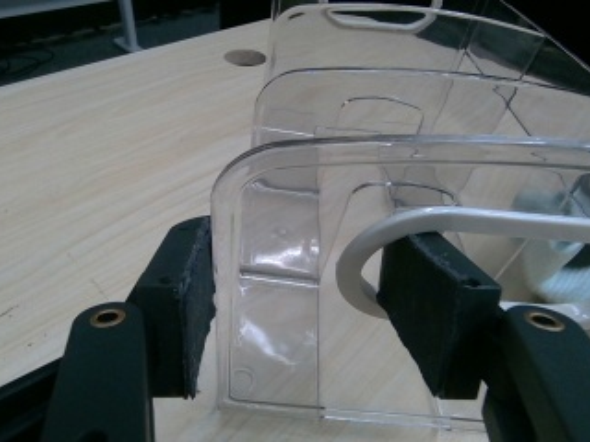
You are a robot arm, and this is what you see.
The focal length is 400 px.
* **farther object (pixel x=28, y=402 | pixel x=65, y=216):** pixel x=65, y=216
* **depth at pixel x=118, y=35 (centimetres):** 213
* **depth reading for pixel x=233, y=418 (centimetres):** 18
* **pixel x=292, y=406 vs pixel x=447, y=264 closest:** pixel x=447, y=264
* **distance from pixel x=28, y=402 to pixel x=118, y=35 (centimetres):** 250
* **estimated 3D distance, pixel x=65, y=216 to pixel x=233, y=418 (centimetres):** 17
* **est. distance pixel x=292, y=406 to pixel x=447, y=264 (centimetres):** 13
